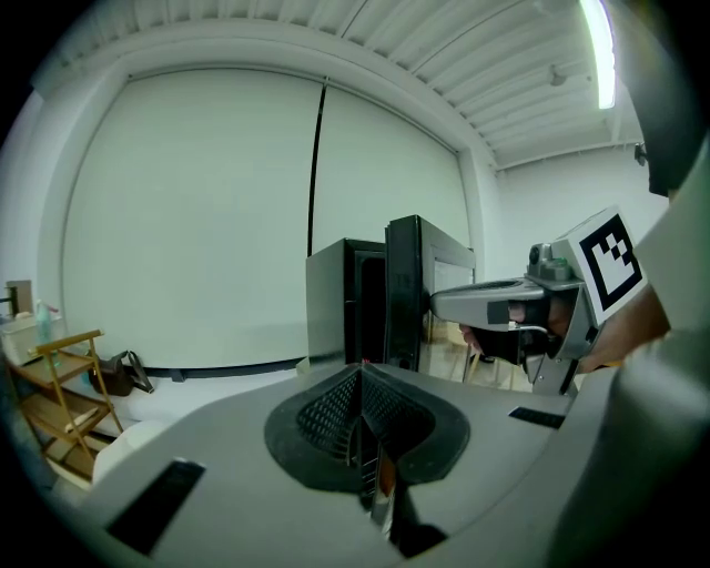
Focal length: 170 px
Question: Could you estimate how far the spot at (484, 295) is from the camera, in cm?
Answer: It's roughly 12.5 cm from the lens.

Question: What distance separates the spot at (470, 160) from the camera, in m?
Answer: Estimated at 1.523 m.

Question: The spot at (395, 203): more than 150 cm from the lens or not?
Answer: No.

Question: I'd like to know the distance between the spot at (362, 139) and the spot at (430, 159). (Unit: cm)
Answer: It's about 81.9 cm.

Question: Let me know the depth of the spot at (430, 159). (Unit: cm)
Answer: It's roughly 138.7 cm from the lens.

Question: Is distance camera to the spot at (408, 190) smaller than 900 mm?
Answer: No.

